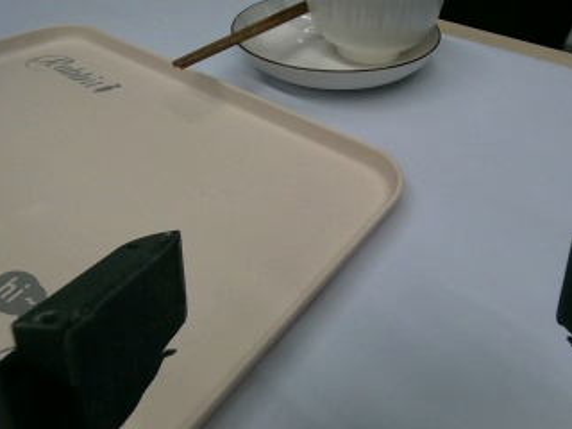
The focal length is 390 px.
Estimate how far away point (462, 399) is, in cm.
15.3
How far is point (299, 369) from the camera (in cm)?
16.1
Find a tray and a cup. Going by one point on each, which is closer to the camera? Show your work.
Tray: pixel (115, 149), depth ≈ 25.4 cm
Cup: pixel (372, 29), depth ≈ 29.6 cm
Compare the depths: 25.4 < 29.6
Closer: tray
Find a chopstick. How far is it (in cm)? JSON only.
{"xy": [199, 58], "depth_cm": 29.1}
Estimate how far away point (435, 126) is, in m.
0.282
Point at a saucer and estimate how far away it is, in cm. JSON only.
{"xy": [288, 50], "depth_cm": 35.1}
